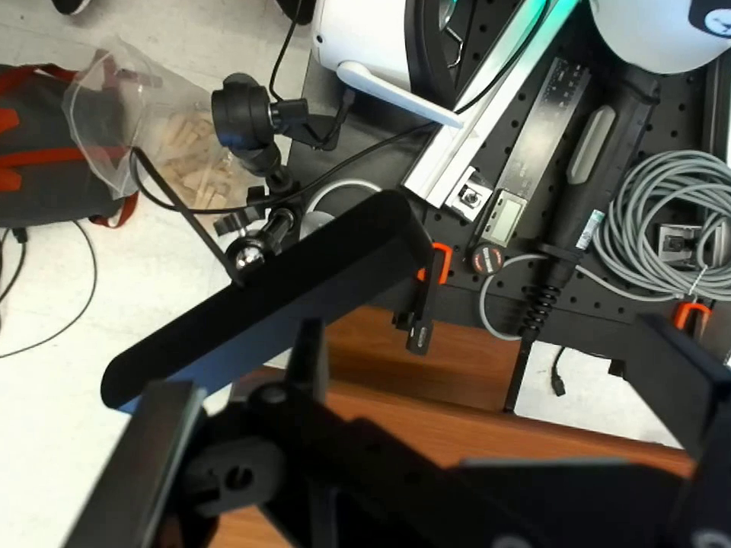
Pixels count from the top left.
Let me know the depth of the workbench @ [576, 296].
a. 54.9 centimetres
b. 109.7 centimetres
c. 13.7 centimetres
d. 27.4 centimetres
a
Looking at this photo, what's the depth of point [649, 39]?
a. 73.2 centimetres
b. 43.3 centimetres
c. 209.3 centimetres
d. 123.8 centimetres
b
Looking at this photo, what's the depth of point [49, 406]?
a. 276.9 centimetres
b. 139.7 centimetres
b
Say whether point [388, 360] is located less than 210 centimetres from the camera that shot this.
a. Yes
b. No
a
depth of point [297, 227]
a. 51.6 centimetres
b. 27.8 centimetres
a
How far does the camera sit from point [67, 317]?
a. 135.4 centimetres
b. 241.6 centimetres
c. 431.2 centimetres
d. 75.9 centimetres
a
How far would I have to move to get from point [59, 179] to the workbench @ [576, 296] in a straight line?
a. 102.6 centimetres
b. 47.6 centimetres
a
